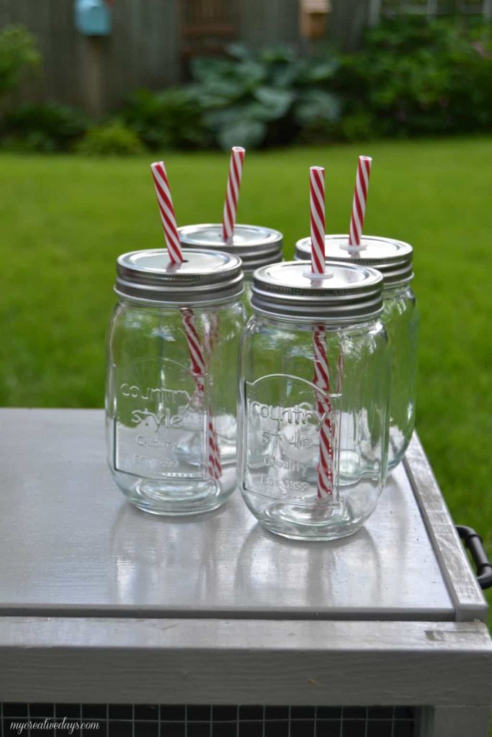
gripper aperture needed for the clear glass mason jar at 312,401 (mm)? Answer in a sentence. The physical width of the clear glass mason jar at 312,401 comes out to 85 mm.
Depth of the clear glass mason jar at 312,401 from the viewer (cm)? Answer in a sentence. The range from the camera to the clear glass mason jar at 312,401 is 82 cm.
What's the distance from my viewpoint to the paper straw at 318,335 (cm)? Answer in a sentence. The paper straw at 318,335 has a depth from the camera of 81 cm.
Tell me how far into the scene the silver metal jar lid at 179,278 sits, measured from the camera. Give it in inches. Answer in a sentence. The camera sees the silver metal jar lid at 179,278 at a depth of 32 in.
